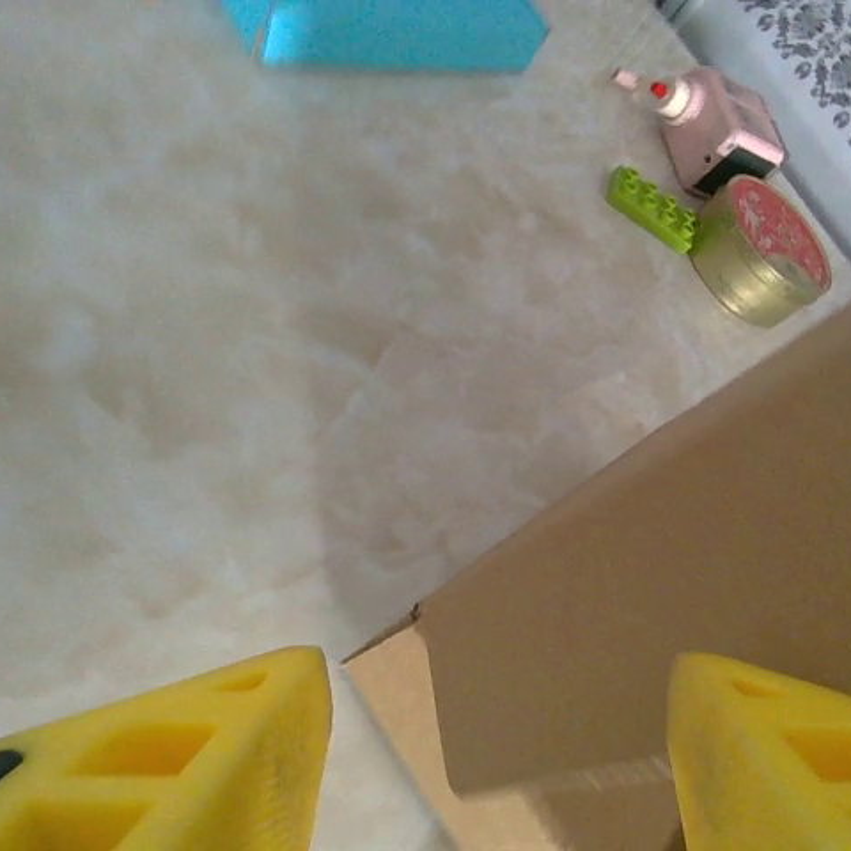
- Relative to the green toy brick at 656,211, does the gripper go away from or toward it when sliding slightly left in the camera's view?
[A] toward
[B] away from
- [B] away from
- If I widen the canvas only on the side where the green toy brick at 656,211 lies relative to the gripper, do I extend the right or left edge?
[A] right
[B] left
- [A] right
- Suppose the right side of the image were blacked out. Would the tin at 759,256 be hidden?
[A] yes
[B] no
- [A] yes
